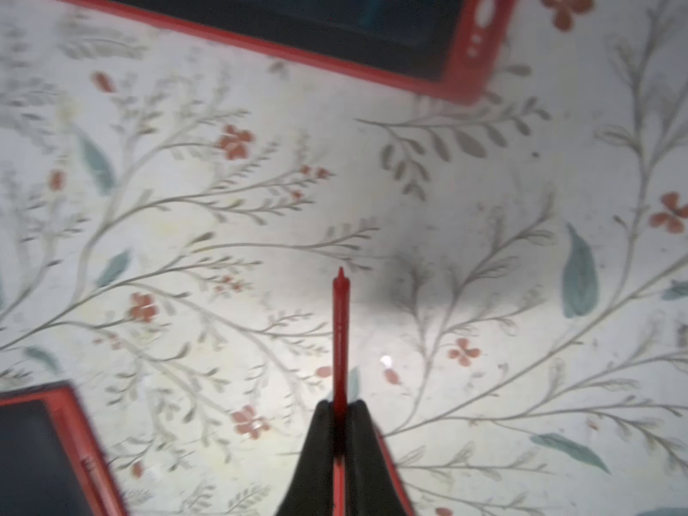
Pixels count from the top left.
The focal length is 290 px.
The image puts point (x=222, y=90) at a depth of 117mm.
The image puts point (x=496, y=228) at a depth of 112mm.
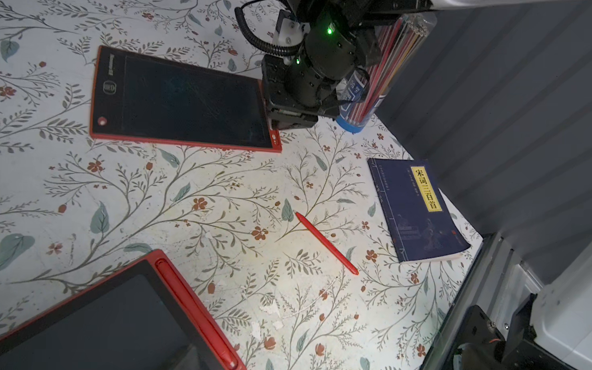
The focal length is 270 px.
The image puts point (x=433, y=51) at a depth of 507mm.
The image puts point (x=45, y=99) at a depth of 331mm.
